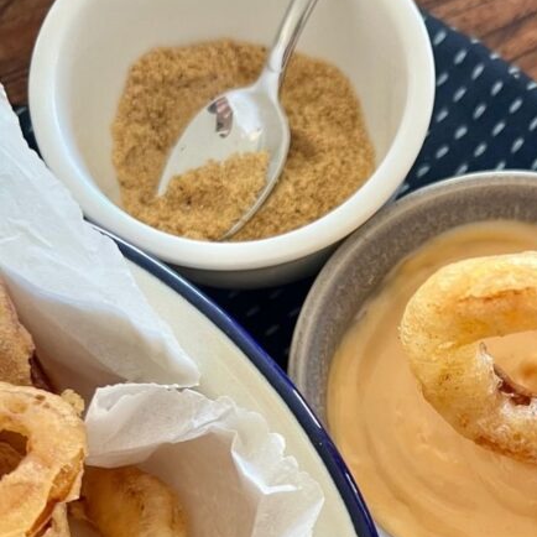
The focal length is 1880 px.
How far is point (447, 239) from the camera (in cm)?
44.5
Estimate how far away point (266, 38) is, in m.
0.465
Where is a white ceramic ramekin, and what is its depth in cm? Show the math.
Position in the image: (219, 6)
Edges: (34, 63), (432, 71)
Size in the image = sqrt((432 - 34)**2 + (71 - 63)**2) = 398 px
True size ~ 9.4 cm
Depth = focal length * true size / size in the image = 1880 * 9.4 / 398 = 44.4 cm
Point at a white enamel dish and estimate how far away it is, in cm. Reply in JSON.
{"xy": [300, 432], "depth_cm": 37.0}
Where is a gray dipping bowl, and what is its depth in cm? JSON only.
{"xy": [401, 243], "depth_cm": 43.9}
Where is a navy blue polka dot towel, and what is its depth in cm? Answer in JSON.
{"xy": [500, 142], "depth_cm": 46.3}
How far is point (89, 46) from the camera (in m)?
0.438
